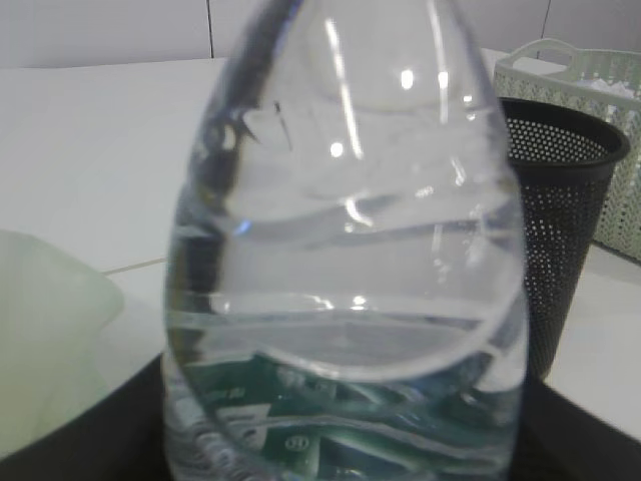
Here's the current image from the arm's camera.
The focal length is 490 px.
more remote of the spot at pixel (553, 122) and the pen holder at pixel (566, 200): the spot at pixel (553, 122)
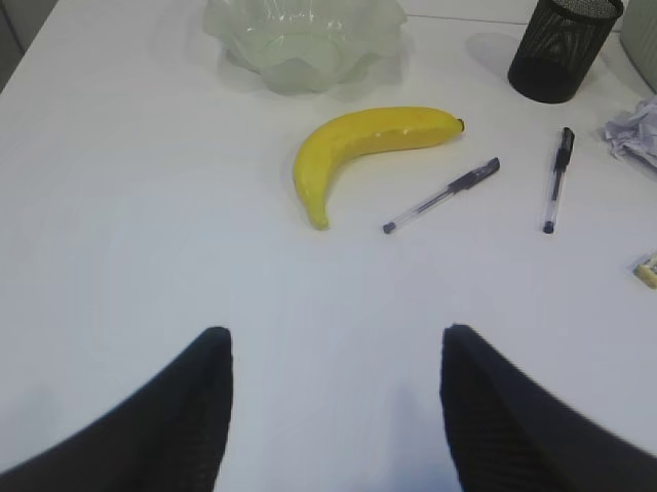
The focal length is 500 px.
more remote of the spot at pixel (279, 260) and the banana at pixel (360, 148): the banana at pixel (360, 148)
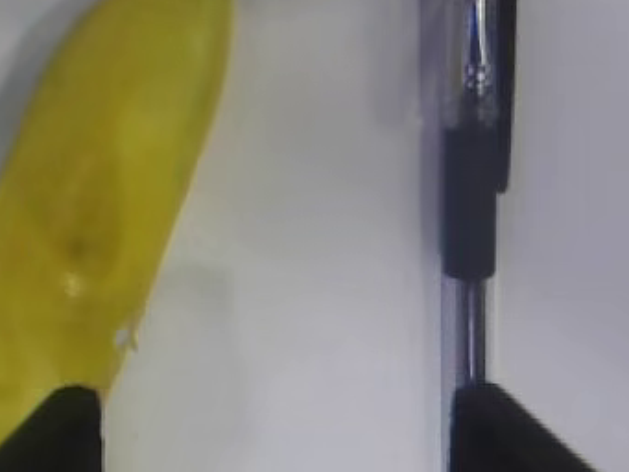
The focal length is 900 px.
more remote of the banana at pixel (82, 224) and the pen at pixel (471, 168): the pen
